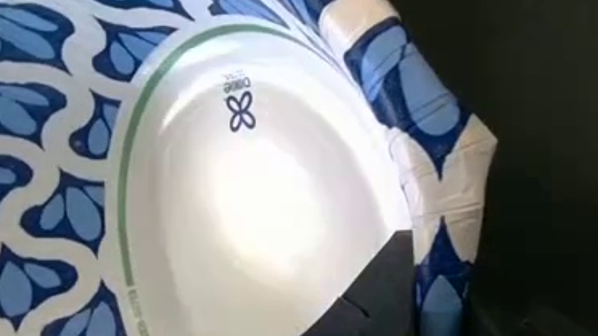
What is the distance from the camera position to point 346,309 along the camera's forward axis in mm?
71

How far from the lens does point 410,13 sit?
273 mm

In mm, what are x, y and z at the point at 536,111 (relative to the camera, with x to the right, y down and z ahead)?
(113, -27, 235)

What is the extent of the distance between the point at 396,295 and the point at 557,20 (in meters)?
0.21

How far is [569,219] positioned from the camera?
22.3 cm

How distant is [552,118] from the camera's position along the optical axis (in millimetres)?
231

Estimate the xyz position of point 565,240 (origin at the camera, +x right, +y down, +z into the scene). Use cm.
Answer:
(12.2, 3.3, 22.4)

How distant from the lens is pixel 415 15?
27.1 centimetres

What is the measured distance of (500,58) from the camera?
0.25 metres

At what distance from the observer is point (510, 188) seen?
0.24 m

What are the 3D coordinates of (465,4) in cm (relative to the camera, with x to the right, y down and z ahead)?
(8.5, -8.4, 25.7)

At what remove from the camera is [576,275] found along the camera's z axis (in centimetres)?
22.0

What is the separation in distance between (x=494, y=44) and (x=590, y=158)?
7.3cm

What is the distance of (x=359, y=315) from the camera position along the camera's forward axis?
2.70 inches
